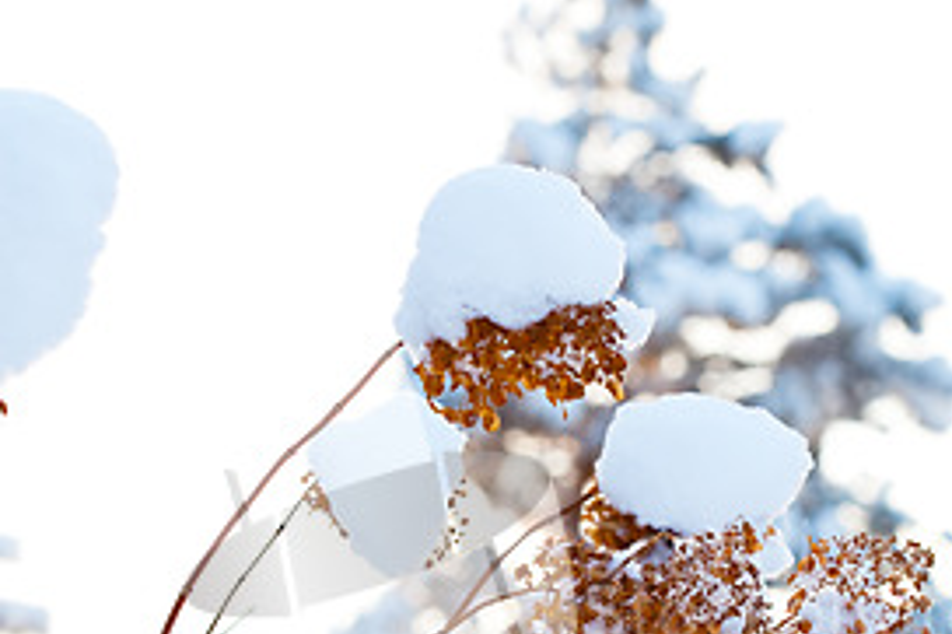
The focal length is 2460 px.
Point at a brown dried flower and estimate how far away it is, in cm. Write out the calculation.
Position in the image: (645, 600)
Opposite edges: (533, 611), (764, 590)
Size in pixels = √((764 − 533)² + (611 − 590)²) = 232 px
Real size ≈ 15.8 cm
Distance = focal length × real size ÷ size in pixels = 2460 × 15.8 ÷ 232 = 167.5 cm
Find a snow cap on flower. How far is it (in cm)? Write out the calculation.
Position in the image: (516, 292)
Opposite edges: (495, 425), (502, 166)
Size in pixels = √((502 − 495)² + (425 − 166)²) = 259 px
Real size ≈ 17.1 cm
Distance = focal length × real size ÷ size in pixels = 2460 × 17.1 ÷ 259 = 162.4 cm
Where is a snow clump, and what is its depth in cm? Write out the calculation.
Position in the image: (701, 464)
Opposite edges: (600, 460), (810, 467)
Size in pixels = √((810 − 600)² + (467 − 460)²) = 210 px
Real size ≈ 14.6 cm
Distance = focal length × real size ÷ size in pixels = 2460 × 14.6 ÷ 210 = 171.0 cm
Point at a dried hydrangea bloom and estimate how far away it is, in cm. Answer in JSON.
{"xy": [670, 548], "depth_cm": 169.6}
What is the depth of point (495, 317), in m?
1.61
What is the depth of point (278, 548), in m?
2.02
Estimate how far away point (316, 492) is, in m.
1.84
